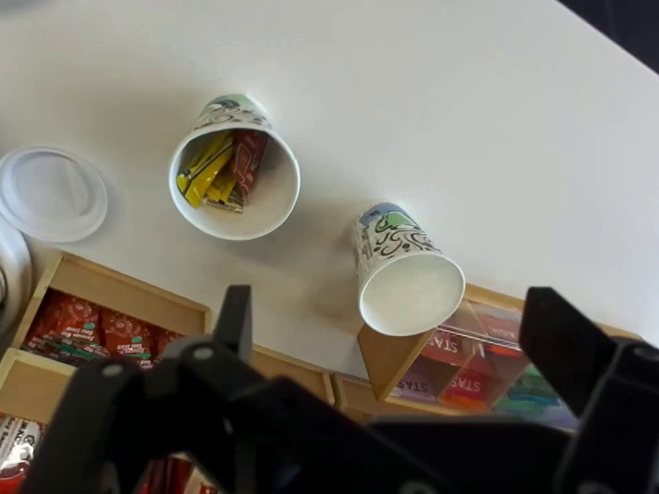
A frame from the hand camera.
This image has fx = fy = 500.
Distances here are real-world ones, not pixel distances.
point-to-point distance point (263, 265)–point (9, 62)	280 mm
nearer to lens (point (72, 110) / point (435, 129))	point (72, 110)
farther target (point (536, 68), point (263, 265))	point (263, 265)
camera range gap point (318, 320) over point (273, 28)	178 mm
depth reading for point (9, 62)	370 mm
